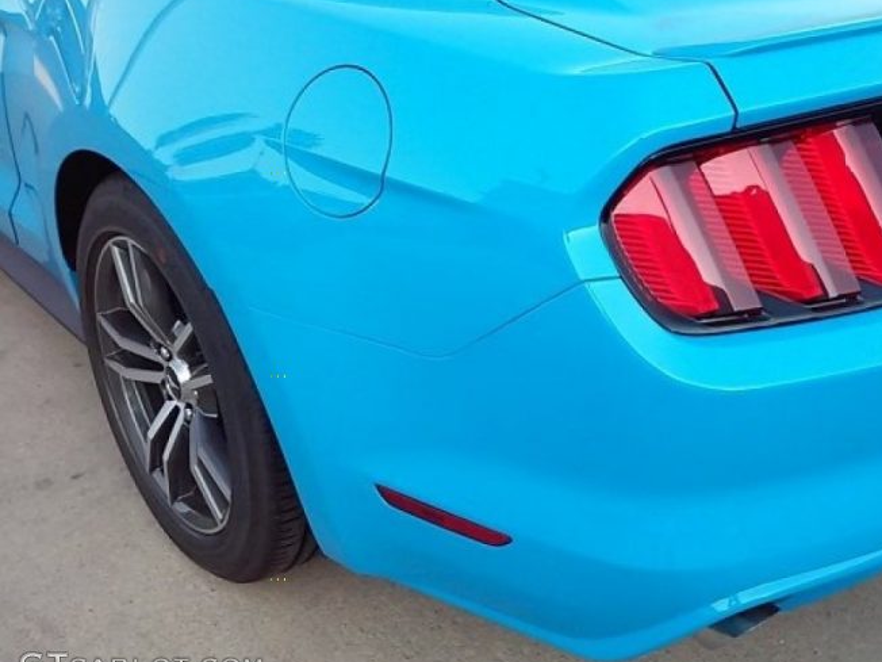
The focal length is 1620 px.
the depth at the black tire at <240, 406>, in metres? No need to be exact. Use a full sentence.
Relative to the camera, the black tire at <240, 406> sits at a depth of 2.27 m.
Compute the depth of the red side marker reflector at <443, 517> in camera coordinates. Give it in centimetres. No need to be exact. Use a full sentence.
The red side marker reflector at <443, 517> lies at roughly 205 cm from the camera.
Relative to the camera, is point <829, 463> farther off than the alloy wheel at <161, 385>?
no
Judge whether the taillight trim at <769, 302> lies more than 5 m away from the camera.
no
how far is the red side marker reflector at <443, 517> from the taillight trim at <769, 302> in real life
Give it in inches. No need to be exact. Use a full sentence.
The 3D distance between the taillight trim at <769, 302> and the red side marker reflector at <443, 517> comes to 20 in.
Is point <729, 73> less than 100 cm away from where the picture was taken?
no
